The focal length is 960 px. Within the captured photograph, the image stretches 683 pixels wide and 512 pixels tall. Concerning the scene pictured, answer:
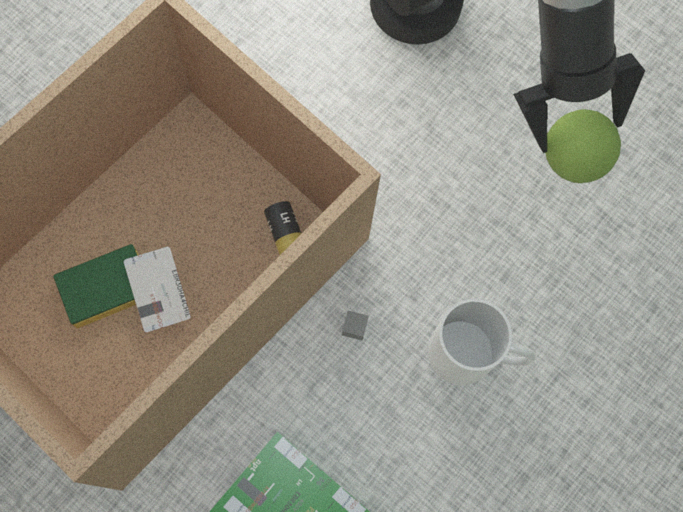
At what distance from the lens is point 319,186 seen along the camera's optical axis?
1078mm

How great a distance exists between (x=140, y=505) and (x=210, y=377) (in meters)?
0.183

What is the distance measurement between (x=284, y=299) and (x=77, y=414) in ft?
0.919

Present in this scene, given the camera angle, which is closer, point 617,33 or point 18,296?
point 18,296

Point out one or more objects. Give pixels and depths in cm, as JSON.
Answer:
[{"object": "sponge", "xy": [97, 287], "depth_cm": 108.8}, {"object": "block", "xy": [355, 325], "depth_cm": 109.1}]

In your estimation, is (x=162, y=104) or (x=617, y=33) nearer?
(x=162, y=104)

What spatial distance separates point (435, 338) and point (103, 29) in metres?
0.574

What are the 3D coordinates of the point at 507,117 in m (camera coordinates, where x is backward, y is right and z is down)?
(-1.192, 0.206, -0.171)

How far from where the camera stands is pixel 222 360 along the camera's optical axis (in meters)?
0.978

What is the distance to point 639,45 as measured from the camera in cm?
122.3

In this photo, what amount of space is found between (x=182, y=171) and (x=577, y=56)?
19.52 inches

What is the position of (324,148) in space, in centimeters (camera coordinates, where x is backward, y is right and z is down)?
(-95.7, -1.7, -10.7)

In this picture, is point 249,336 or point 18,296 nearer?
point 249,336

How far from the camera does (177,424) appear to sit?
1036 mm

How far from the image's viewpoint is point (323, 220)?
3.014ft

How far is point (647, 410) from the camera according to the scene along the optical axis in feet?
3.604

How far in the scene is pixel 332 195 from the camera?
1065 mm

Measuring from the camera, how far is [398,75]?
120.3 centimetres
